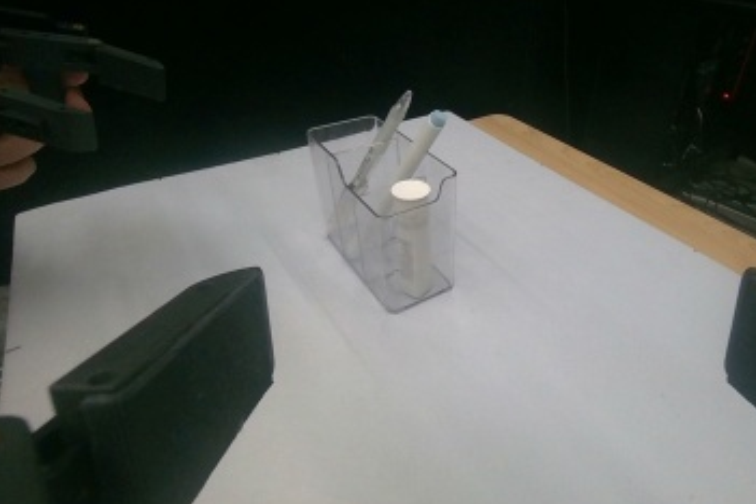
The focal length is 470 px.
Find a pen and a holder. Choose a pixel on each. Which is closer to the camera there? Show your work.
Pen: pixel (399, 110), depth ≈ 35.6 cm
Holder: pixel (401, 238), depth ≈ 31.5 cm
Depths: 31.5 < 35.6
Closer to the camera: holder
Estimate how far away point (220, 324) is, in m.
0.072
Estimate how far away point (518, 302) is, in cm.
36.2
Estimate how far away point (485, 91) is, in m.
1.406
